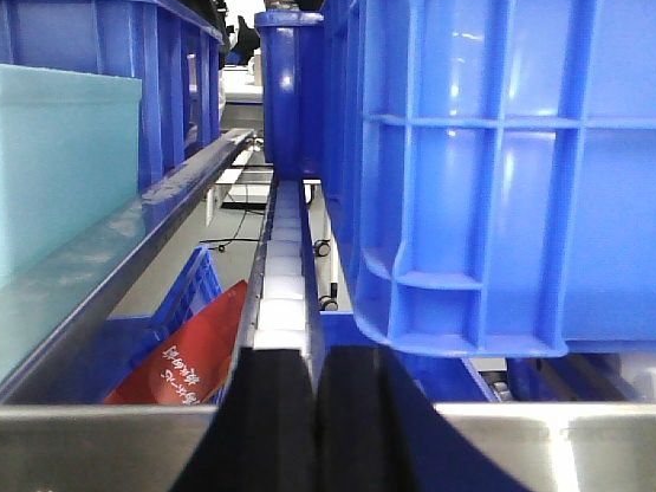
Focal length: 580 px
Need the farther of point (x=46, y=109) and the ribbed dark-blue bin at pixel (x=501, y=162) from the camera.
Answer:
point (x=46, y=109)
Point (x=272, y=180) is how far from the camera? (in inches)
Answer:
about 24.1in
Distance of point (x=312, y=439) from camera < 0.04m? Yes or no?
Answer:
no
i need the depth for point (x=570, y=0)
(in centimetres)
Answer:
about 20.2cm
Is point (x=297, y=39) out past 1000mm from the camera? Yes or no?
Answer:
no
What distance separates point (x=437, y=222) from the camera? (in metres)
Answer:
about 0.224m
